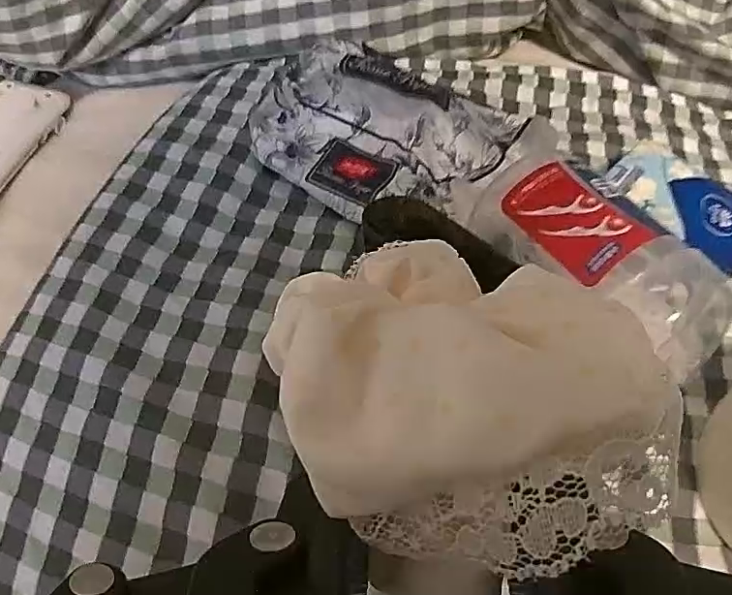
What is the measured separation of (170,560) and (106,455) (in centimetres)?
4.3

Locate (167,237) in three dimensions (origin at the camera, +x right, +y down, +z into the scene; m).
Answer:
(-0.088, -0.025, 0.253)

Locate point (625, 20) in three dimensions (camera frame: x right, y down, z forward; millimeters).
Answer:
(147, -160, 295)

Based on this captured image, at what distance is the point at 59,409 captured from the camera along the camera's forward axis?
0.641 ft

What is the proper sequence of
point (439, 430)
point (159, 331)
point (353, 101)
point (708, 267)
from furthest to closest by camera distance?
point (353, 101), point (159, 331), point (708, 267), point (439, 430)

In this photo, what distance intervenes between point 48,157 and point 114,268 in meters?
0.133

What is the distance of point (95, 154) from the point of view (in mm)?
307

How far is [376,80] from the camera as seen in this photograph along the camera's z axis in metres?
0.250

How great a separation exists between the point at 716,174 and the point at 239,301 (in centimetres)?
24.3

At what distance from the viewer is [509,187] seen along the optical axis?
205 mm

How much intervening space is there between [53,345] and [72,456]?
48 millimetres

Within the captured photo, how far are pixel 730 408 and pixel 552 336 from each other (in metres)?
0.128

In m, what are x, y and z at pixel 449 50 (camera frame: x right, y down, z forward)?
(0.047, -0.146, 0.331)

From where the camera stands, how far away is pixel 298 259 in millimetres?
249

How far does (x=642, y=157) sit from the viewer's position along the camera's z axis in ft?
0.812

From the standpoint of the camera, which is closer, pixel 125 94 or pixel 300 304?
pixel 300 304

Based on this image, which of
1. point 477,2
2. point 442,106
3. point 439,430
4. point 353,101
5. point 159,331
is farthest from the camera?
point 477,2

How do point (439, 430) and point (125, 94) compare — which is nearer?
point (439, 430)

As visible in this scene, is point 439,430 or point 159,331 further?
point 159,331

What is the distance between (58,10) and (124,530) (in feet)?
0.855

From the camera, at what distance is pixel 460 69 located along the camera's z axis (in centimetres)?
32.5

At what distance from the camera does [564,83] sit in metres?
0.310

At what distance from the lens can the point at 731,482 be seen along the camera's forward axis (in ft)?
0.512
